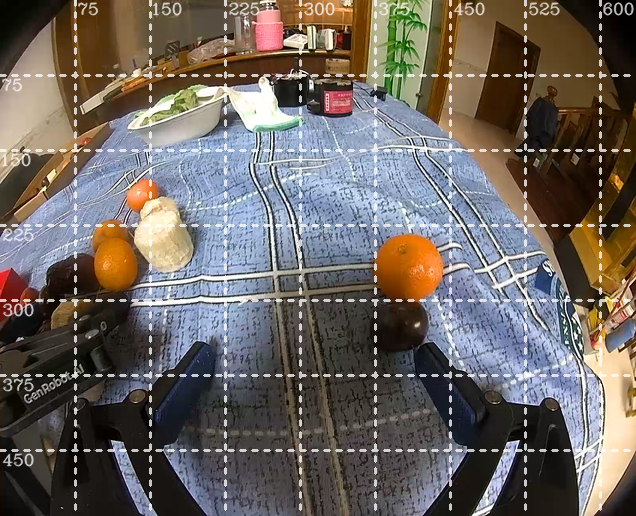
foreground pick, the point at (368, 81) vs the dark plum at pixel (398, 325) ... The dark plum at pixel (398, 325).
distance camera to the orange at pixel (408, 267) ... 11 cm.
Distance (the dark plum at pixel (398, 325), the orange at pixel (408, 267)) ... 3 cm.
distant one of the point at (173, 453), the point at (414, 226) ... The point at (414, 226).
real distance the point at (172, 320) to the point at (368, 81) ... 89 cm.
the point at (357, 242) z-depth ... 15 cm.
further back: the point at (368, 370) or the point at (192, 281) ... The point at (192, 281).
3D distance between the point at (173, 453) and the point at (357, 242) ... 16 cm.
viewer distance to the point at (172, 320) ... 12 cm.
